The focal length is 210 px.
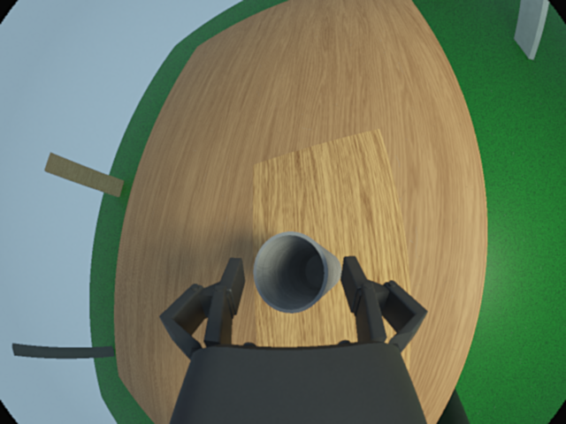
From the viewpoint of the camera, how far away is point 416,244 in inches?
7.85

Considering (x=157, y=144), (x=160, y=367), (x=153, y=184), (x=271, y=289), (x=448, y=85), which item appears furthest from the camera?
(x=157, y=144)

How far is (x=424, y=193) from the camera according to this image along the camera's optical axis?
20.7cm

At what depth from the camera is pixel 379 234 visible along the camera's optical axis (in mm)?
222

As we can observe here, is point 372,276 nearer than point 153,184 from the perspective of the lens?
Yes

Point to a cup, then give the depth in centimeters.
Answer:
(294, 272), 23.0 centimeters

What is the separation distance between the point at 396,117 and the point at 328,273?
0.760 ft

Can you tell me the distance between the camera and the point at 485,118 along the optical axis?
23.86 inches

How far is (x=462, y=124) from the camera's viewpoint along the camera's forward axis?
192mm

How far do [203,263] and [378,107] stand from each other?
0.38 m

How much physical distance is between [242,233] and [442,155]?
0.30 m

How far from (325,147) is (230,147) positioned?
0.627 ft

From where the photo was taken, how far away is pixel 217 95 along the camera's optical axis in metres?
0.47

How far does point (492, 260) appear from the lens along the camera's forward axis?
519mm

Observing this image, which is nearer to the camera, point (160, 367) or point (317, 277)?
point (317, 277)

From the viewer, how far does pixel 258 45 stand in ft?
1.50

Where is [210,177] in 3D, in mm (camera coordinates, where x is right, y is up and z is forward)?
(-141, 68, 388)

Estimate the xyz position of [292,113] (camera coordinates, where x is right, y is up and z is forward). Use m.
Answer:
(0.016, 0.166, 0.329)
